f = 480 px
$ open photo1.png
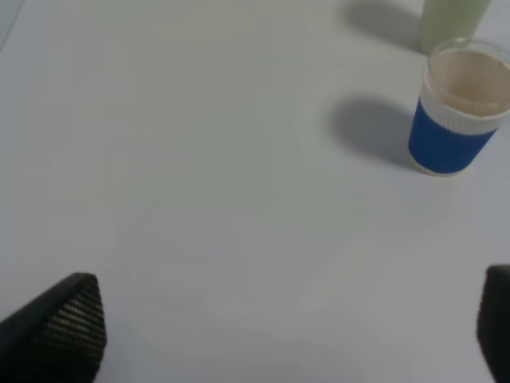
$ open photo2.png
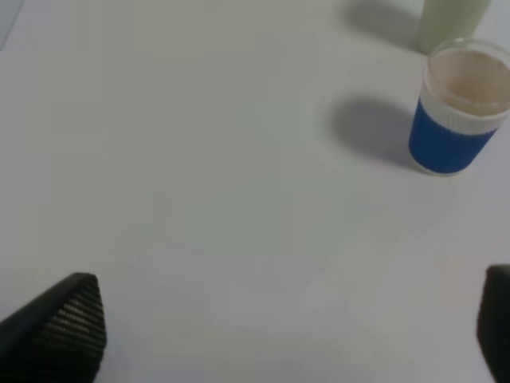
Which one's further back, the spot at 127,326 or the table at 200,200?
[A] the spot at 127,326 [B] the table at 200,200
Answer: B
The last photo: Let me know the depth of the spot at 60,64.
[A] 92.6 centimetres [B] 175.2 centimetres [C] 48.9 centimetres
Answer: C
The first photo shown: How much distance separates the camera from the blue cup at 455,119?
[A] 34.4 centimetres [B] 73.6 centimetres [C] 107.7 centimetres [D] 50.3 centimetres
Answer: A
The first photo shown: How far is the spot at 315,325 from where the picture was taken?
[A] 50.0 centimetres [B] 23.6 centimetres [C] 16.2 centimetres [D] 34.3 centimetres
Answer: D
